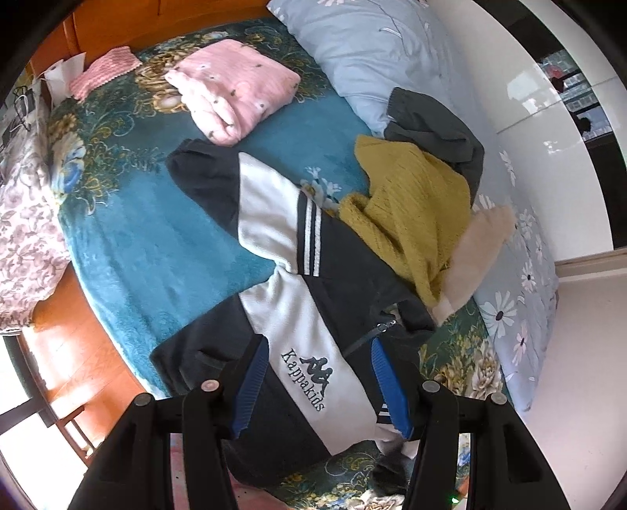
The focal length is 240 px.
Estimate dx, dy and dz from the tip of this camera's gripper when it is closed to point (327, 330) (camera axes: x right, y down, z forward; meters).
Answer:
(0.020, 0.076, 0.307)

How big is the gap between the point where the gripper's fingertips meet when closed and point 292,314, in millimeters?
295

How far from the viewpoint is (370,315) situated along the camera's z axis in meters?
0.471

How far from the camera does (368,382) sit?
0.461 meters

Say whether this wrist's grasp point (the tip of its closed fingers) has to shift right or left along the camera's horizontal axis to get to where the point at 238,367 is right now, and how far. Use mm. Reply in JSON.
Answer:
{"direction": "left", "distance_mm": 31}

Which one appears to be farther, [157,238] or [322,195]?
[322,195]

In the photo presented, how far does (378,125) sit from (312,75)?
0.266 metres

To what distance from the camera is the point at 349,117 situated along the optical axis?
56.5cm

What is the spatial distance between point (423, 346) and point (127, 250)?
0.705 metres

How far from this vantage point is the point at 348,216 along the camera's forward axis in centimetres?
47.1

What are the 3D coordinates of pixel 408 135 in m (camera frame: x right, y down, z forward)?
(0.219, -0.320, 0.480)

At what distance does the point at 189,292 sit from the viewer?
0.373 meters

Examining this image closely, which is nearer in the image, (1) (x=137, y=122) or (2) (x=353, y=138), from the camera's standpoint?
(1) (x=137, y=122)

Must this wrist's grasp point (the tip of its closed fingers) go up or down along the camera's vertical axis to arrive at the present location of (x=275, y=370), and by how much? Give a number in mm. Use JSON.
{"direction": "down", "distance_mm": 141}

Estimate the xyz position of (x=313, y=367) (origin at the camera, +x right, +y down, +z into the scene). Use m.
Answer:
(-0.006, 0.178, 0.418)

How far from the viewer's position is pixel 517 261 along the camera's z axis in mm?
768

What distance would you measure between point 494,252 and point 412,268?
301 mm

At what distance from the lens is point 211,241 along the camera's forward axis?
0.403 meters

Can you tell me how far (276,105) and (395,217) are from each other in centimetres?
36.0

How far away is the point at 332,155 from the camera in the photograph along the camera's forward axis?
52.8 centimetres

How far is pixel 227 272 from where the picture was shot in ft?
1.329

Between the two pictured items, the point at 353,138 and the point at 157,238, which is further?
the point at 353,138

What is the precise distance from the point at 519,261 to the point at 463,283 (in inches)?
22.82

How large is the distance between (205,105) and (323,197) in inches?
12.80

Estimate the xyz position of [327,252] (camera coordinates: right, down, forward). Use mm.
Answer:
(20, -34, 453)
